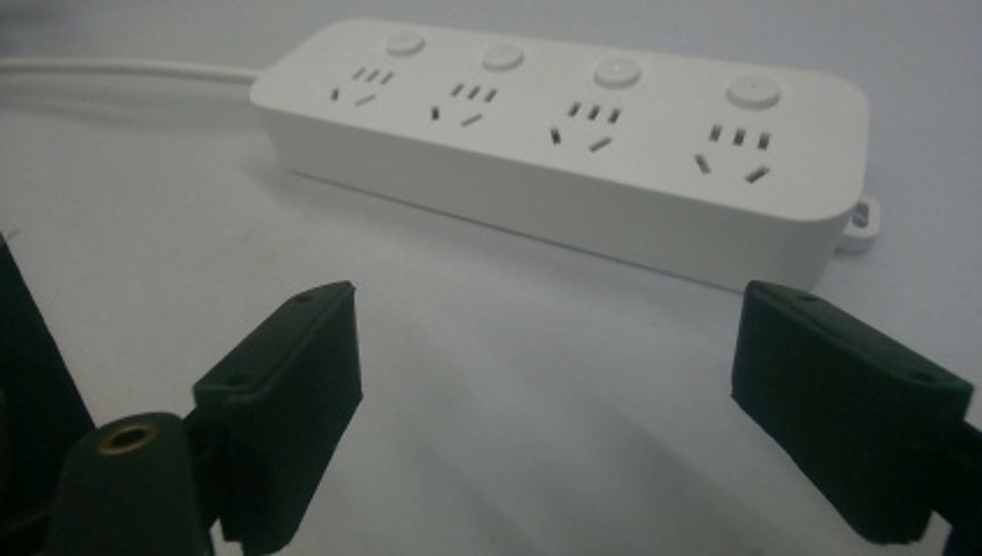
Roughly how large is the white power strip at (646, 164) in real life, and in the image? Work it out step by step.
Physical span ~ 18.5 cm
Endpoints: (264, 119), (860, 190)
Span in the image = sqrt((860 - 264)**2 + (190 - 119)**2) = 600 px
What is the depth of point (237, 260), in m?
0.175
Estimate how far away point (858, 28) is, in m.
0.222
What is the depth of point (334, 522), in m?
0.118
